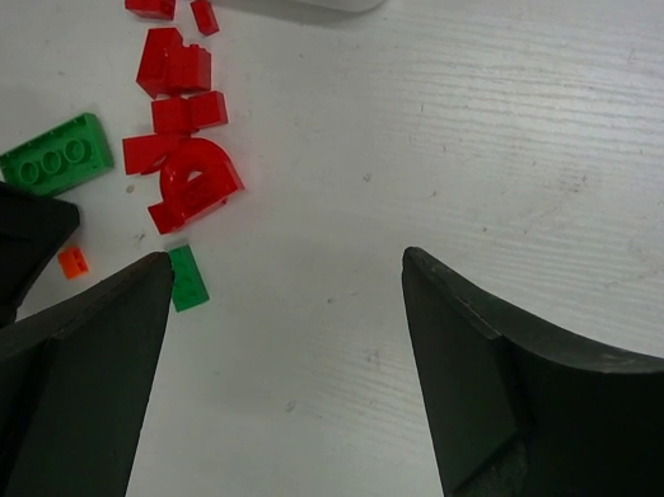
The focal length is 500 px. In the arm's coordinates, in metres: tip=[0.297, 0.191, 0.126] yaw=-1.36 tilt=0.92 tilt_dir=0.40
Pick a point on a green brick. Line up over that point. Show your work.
Green brick: pixel (70, 154)
Going straight down, the gripper lands at: (344, 239)
Error right in the image ≈ -0.149 m
Error up in the image ≈ 0.046 m
Image right, in the arm's axes = (cos(yaw), sin(yaw)) = (cos(-1.36), sin(-1.36)) = (0.209, -0.978)
Image up, in the arm's axes = (-sin(yaw), cos(yaw)) = (0.978, 0.209)
Move = error right · image right + error up · image up = -0.149 · (0.209, -0.978) + 0.046 · (0.978, 0.209) = (0.014, 0.155) m
New position = tip + move = (0.297, 0.191) + (0.014, 0.155) = (0.311, 0.346) m
Length of the move = √(0.014² + 0.155²) = 0.156 m
Lined up already (within 0.02 m)? 0.156 ≥ 0.02, so no
